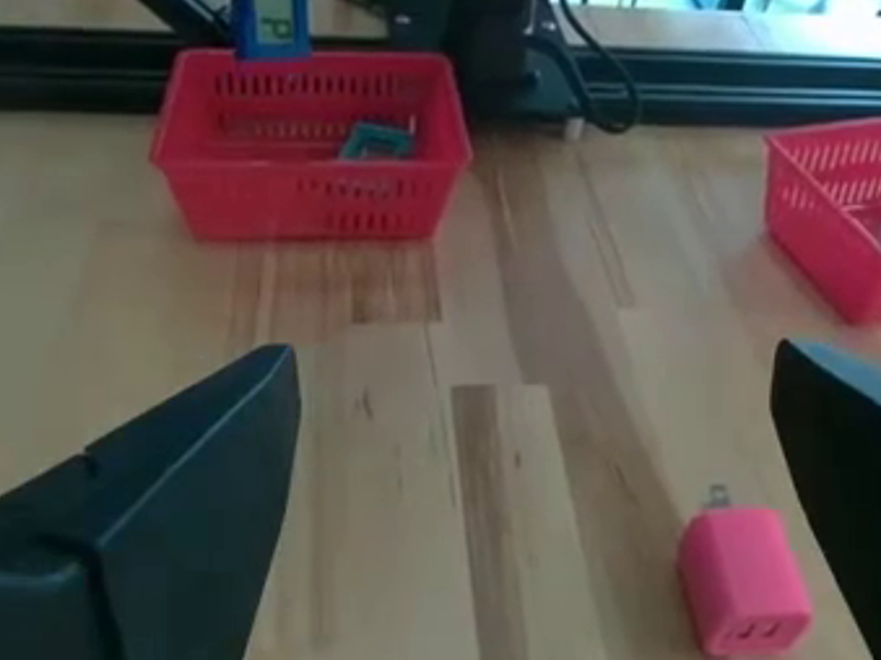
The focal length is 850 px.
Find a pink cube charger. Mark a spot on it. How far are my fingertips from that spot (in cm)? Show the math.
Where the fingertips would meet: pixel (556, 371), depth ≈ 10.9 cm
Pink cube charger: pixel (744, 580), depth ≈ 28.1 cm
Forward = object depth - fingertip depth = 28.1 - 10.9 = 17.2 cm
Right of the fingertips ≈ 8.0 cm
Down from the fingertips ≈ 10.0 cm
Total distance = sqrt(forward^2 + right^2 + down^2) = sqrt(17.2^2 + 8.0^2 + 10.0^2) = 21.4 cm
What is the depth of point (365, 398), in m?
0.367
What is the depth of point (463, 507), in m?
0.330
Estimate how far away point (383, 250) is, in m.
0.444
